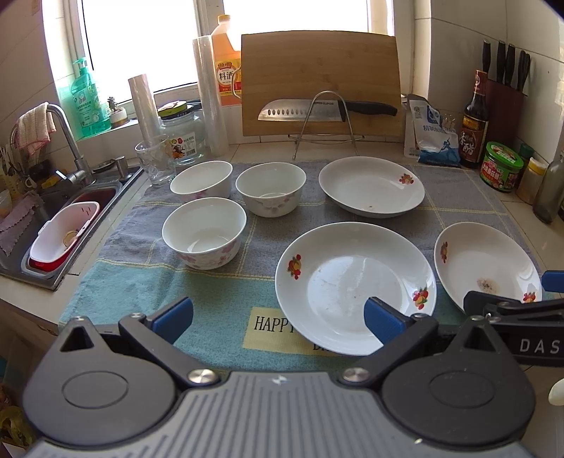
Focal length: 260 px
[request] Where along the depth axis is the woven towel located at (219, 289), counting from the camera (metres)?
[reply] 0.305 m.
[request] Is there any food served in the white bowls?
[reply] No, they're empty
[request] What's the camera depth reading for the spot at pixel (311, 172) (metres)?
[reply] 0.495 m.
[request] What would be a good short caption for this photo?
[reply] White bowls on a kitchen counter
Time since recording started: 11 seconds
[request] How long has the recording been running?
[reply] 11 seconds
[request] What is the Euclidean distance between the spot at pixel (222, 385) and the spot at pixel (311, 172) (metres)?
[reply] 0.473 m.
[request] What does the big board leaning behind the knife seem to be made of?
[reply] Wood
